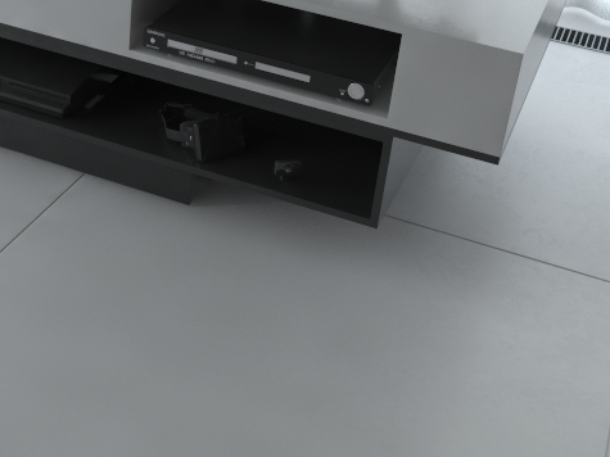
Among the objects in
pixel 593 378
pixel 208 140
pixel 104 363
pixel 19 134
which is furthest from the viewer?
pixel 19 134

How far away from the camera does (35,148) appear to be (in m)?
2.27

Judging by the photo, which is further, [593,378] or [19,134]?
[19,134]

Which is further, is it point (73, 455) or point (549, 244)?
point (549, 244)

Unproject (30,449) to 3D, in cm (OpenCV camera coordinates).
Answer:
(-39, 32, 165)

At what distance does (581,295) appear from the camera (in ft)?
7.03

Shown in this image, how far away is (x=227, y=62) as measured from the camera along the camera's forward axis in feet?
6.43

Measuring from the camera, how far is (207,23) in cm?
202

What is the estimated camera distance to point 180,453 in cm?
169

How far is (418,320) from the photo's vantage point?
2018mm

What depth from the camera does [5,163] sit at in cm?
226

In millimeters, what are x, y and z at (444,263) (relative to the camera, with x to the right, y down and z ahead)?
(258, 63, 2172)

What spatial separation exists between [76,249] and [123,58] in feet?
1.18

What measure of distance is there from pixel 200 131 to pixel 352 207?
0.31 meters

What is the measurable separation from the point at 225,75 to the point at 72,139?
42 cm

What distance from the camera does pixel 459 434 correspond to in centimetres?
180

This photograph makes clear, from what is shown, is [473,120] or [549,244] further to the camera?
[549,244]

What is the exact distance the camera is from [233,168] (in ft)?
6.90

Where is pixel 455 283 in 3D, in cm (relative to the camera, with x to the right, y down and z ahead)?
(27, 10, 212)

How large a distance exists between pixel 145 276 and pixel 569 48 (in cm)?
156

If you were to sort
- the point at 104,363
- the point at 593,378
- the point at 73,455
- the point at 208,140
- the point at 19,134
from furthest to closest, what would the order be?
the point at 19,134, the point at 208,140, the point at 593,378, the point at 104,363, the point at 73,455

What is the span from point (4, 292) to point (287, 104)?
0.58m

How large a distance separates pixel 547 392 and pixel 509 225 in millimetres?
480
